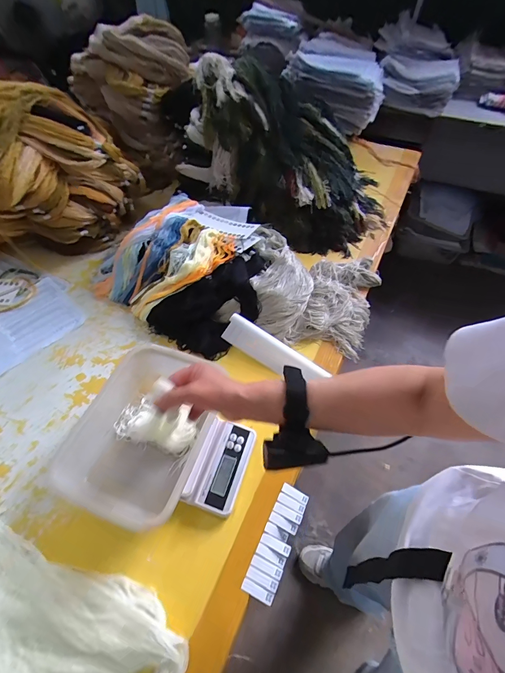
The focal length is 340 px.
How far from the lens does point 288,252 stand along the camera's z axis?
84.8cm

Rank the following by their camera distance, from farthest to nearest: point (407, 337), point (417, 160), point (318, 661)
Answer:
point (407, 337), point (417, 160), point (318, 661)

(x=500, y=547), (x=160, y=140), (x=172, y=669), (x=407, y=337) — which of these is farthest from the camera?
(x=407, y=337)

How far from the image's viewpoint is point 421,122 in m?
1.788

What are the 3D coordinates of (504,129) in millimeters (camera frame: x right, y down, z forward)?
(1334, -1100, 1812)

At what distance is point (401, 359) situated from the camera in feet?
5.389

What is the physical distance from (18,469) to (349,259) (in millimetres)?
905

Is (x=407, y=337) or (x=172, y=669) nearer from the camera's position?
(x=172, y=669)

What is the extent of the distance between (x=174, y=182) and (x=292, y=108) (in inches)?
18.23

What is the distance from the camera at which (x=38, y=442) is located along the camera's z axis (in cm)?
63.8

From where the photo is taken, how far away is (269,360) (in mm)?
744

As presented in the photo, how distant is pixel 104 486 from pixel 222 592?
247 millimetres

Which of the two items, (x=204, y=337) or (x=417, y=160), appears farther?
(x=417, y=160)

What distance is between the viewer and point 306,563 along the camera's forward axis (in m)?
1.056

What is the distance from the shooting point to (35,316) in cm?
83.7

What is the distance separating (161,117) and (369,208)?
0.736 meters

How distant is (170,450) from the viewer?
585 mm

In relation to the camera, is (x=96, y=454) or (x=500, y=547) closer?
(x=500, y=547)

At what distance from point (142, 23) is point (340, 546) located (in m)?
1.694

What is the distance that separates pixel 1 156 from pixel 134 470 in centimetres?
73.1

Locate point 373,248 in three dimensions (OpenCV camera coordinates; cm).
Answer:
(36.9, -26.8, 104.2)

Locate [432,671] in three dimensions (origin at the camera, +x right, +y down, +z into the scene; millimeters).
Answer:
(148, 276, 282)

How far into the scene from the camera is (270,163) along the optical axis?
98.2cm
